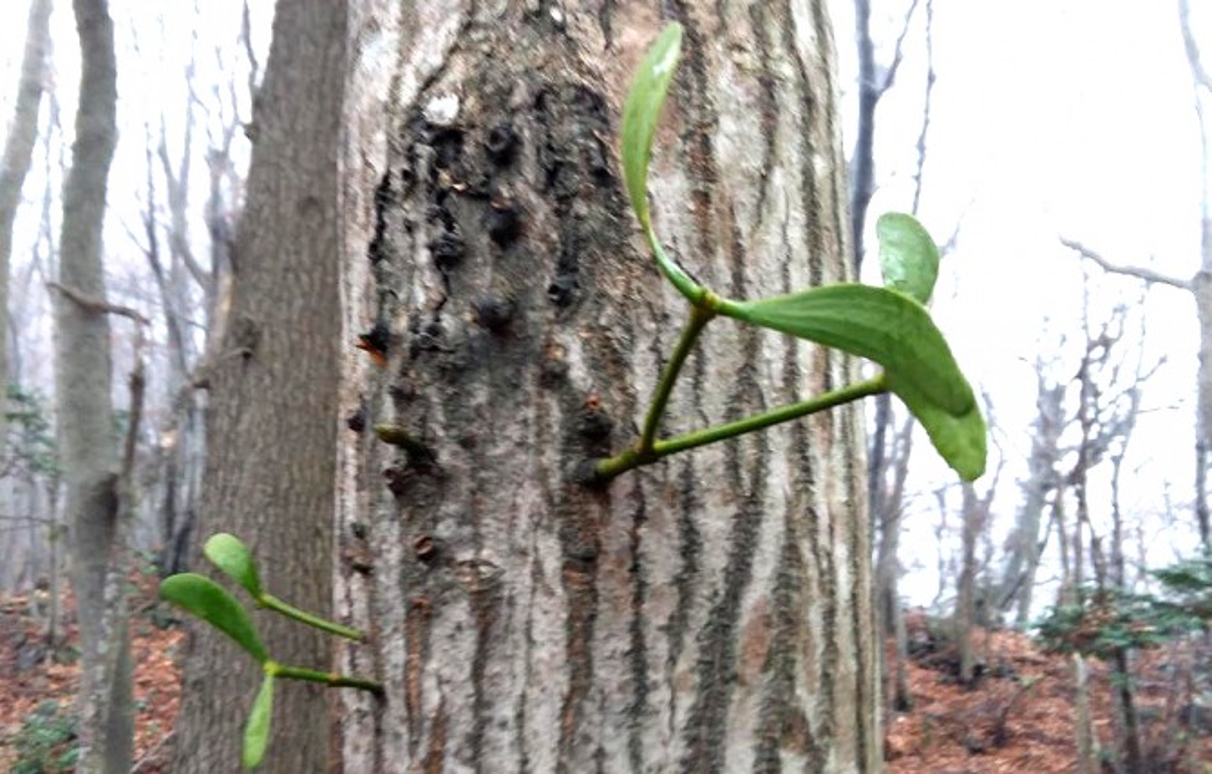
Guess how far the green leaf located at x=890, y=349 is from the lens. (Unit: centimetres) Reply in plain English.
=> Seen from the camera, the green leaf located at x=890, y=349 lies at a depth of 35.9 centimetres.
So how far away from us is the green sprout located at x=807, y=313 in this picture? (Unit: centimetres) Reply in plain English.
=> The green sprout located at x=807, y=313 is at a depth of 35.9 centimetres.
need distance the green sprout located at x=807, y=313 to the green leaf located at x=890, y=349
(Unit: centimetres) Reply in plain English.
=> As the crow flies, the green sprout located at x=807, y=313 to the green leaf located at x=890, y=349 is 1.8 centimetres.
